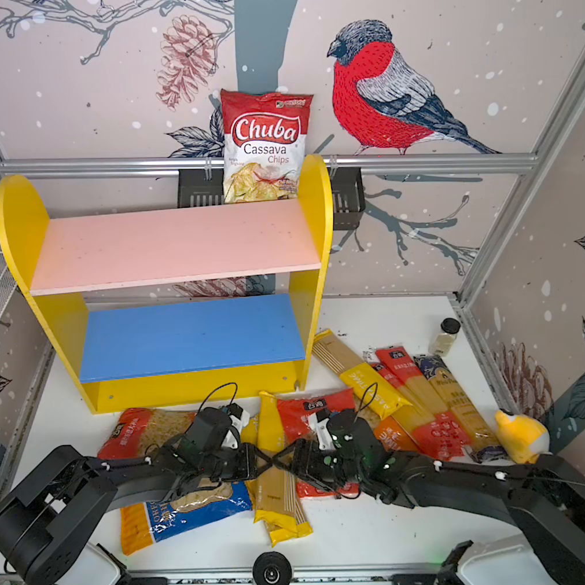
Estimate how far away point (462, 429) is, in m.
0.927
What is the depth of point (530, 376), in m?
0.999
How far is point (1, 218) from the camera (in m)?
0.628
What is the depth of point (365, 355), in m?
1.104
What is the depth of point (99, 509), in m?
0.459
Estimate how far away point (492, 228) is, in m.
1.091
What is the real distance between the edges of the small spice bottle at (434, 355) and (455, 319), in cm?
10.5
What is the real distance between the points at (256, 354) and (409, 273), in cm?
58.9
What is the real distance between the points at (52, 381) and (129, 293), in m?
0.345
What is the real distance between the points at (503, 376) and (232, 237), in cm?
83.2
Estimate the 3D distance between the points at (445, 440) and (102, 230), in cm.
80.0
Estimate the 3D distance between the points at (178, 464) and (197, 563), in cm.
26.0
